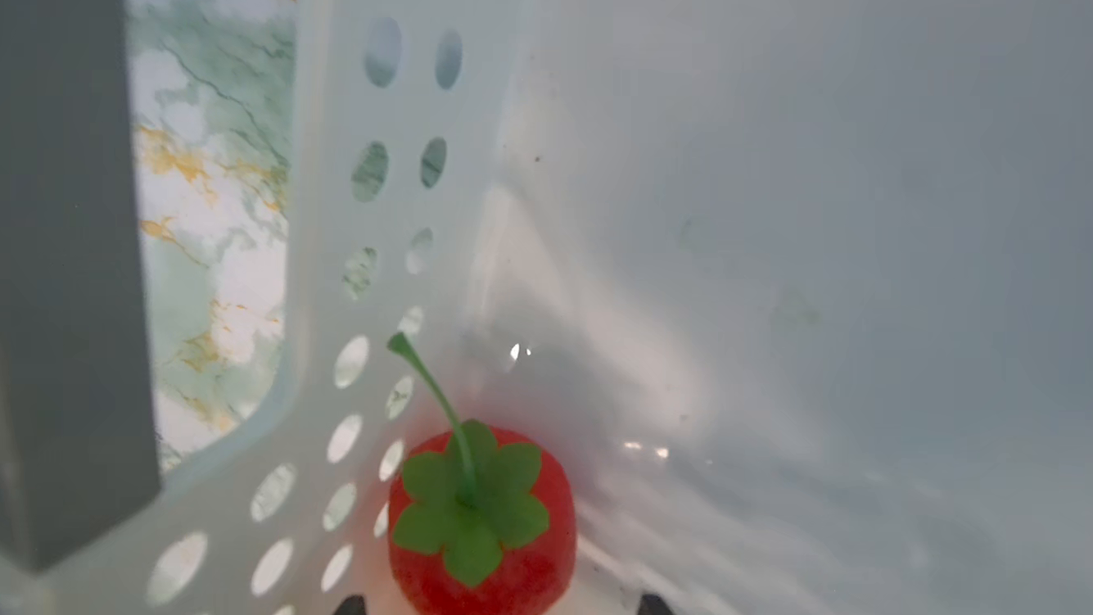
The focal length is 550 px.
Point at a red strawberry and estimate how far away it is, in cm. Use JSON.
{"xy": [491, 548], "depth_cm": 11.0}
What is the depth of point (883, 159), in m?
0.086
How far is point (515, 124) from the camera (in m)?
0.106
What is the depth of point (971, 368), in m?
0.091
